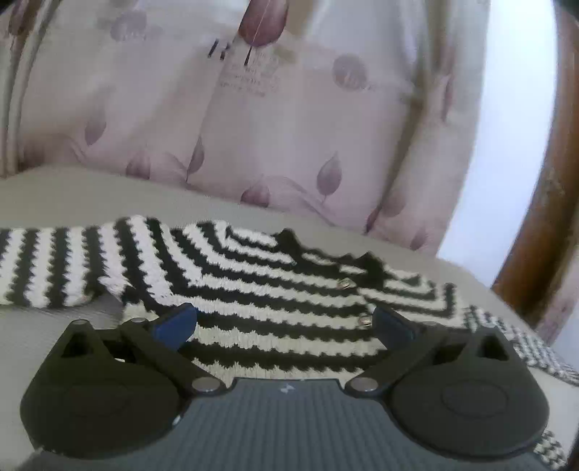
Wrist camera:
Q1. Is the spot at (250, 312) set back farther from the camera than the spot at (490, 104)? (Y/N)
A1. N.

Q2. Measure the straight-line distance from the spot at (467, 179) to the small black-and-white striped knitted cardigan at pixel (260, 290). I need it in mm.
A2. 704 mm.

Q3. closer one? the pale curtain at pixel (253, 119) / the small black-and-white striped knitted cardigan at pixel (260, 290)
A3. The small black-and-white striped knitted cardigan.

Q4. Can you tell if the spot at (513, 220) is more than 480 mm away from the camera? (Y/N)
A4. Y.

